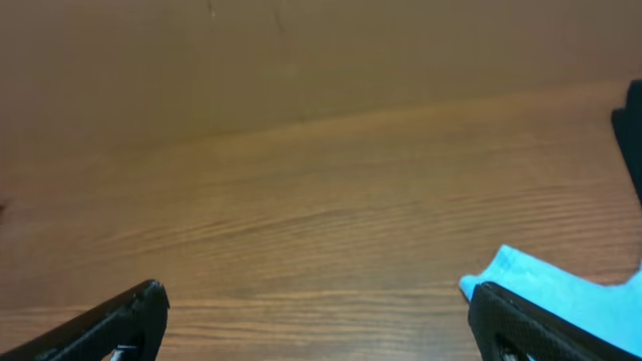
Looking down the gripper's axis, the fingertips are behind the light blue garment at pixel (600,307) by 0.130 m.
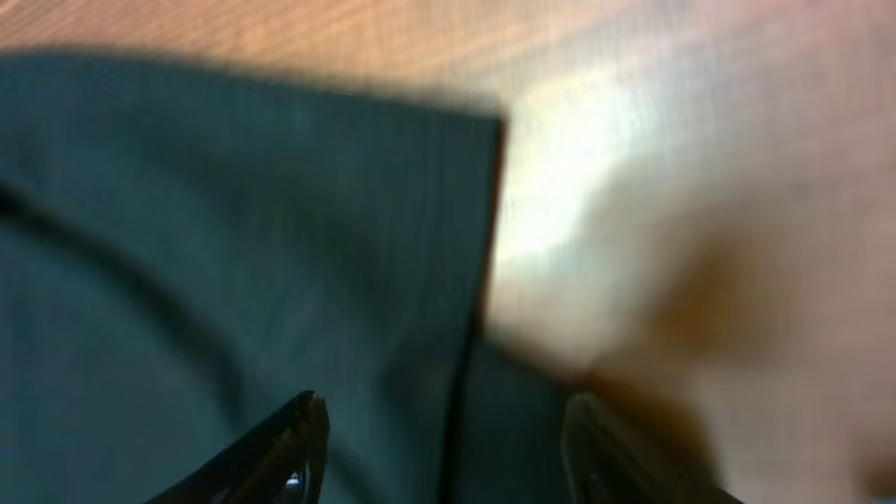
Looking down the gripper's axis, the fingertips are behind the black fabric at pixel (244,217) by 0.097 m.
